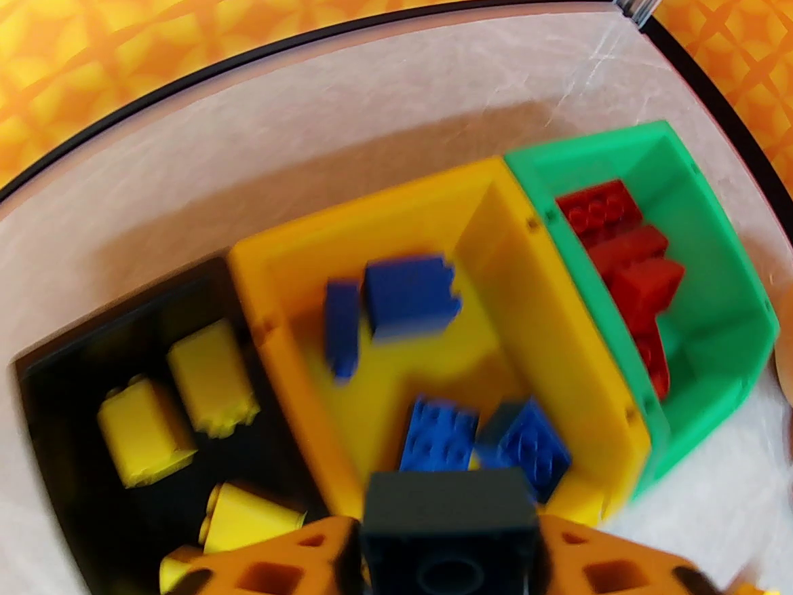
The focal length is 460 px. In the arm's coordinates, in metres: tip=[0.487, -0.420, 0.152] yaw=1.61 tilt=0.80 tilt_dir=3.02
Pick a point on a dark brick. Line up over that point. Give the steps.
Dark brick: pixel (448, 515)
Spot straight below the gripper: (408, 514)
Error right in the picture ≈ 0.004 m
Error up in the picture ≈ 0.002 m
Picture right, in the arm's axes = (cos(yaw), sin(yaw)) = (cos(1.61), sin(1.61)) = (-0.039, 0.999)
Picture up, in the arm's axes = (-sin(yaw), cos(yaw)) = (-0.999, -0.039)
Move = error right * picture right + error up * picture up = 0.004 * (-0.039, 0.999) + 0.002 * (-0.999, -0.039) = (-0.002, 0.004) m
New position = tip + move = (0.487, -0.420) + (-0.002, 0.004) = (0.485, -0.416) m
Length of the move = sqrt((-0.002)^2 + 0.004^2) = 0.004 m
Lined up before the move (within 0.02 m)? 0.004 < 0.02, so yes
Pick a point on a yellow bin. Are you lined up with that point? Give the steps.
Yellow bin: pixel (543, 319)
Spot straight below the gripper: (408, 514)
Error right in the picture ≈ 0.071 m
Error up in the picture ≈ 0.067 m
Picture right, in the arm's axes = (cos(yaw), sin(yaw)) = (cos(1.61), sin(1.61)) = (-0.039, 0.999)
Picture up, in the arm's axes = (-sin(yaw), cos(yaw)) = (-0.999, -0.039)
Move = error right * picture right + error up * picture up = 0.071 * (-0.039, 0.999) + 0.067 * (-0.999, -0.039) = (-0.070, 0.068) m
New position = tip + move = (0.487, -0.420) + (-0.070, 0.068) = (0.417, -0.352) m
Length of the move = sqrt((-0.070)^2 + 0.068^2) = 0.098 m
Lined up (within 0.02 m)? 0.098 >= 0.02, so no
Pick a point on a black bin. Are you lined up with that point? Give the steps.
Black bin: pixel (68, 373)
Spot straight below the gripper: (408, 514)
Error right in the picture ≈ -0.139 m
Error up in the picture ≈ 0.033 m
Picture right, in the arm's axes = (cos(yaw), sin(yaw)) = (cos(1.61), sin(1.61)) = (-0.039, 0.999)
Picture up, in the arm's axes = (-sin(yaw), cos(yaw)) = (-0.999, -0.039)
Move = error right * picture right + error up * picture up = -0.139 * (-0.039, 0.999) + 0.033 * (-0.999, -0.039) = (-0.028, -0.140) m
New position = tip + move = (0.487, -0.420) + (-0.028, -0.140) = (0.459, -0.560) m
Length of the move = sqrt((-0.028)^2 + (-0.140)^2) = 0.143 m
Lined up (within 0.02 m)? 0.143 >= 0.02, so no
